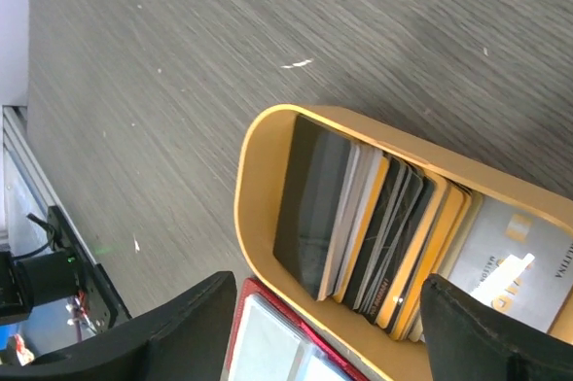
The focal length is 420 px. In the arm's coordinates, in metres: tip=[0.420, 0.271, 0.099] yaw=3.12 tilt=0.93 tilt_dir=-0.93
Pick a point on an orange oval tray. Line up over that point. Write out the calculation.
Orange oval tray: at (257, 157)
Going straight down, the gripper lands at: (410, 249)
Error right in the picture ~ -0.086 m
Error up in the picture ~ 0.042 m
Picture right, in the arm's axes = (cos(yaw), sin(yaw)) = (cos(3.12), sin(3.12)) = (-1.000, 0.022)
Picture up, in the arm's axes = (-sin(yaw), cos(yaw)) = (-0.022, -1.000)
Move = error right * picture right + error up * picture up = -0.086 * (-1.000, 0.022) + 0.042 * (-0.022, -1.000) = (0.085, -0.044) m
Target = tip + move = (0.420, 0.271) + (0.085, -0.044) = (0.505, 0.227) m
Distance to move = sqrt(0.085**2 + (-0.044)**2) = 0.096 m
Lined up already (within 0.02 m)? 0.096 >= 0.02, so no
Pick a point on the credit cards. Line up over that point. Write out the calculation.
Credit cards: at (364, 235)
Going straight down, the gripper lands at: (410, 249)
Error right in the picture ~ -0.022 m
Error up in the picture ~ 0.005 m
Picture right, in the arm's axes = (cos(yaw), sin(yaw)) = (cos(3.12), sin(3.12)) = (-1.000, 0.022)
Picture up, in the arm's axes = (-sin(yaw), cos(yaw)) = (-0.022, -1.000)
Move = error right * picture right + error up * picture up = -0.022 * (-1.000, 0.022) + 0.005 * (-0.022, -1.000) = (0.022, -0.005) m
Target = tip + move = (0.420, 0.271) + (0.022, -0.005) = (0.442, 0.266) m
Distance to move = sqrt(0.022**2 + (-0.005)**2) = 0.023 m
Lined up already (within 0.02 m)? 0.023 >= 0.02, so no
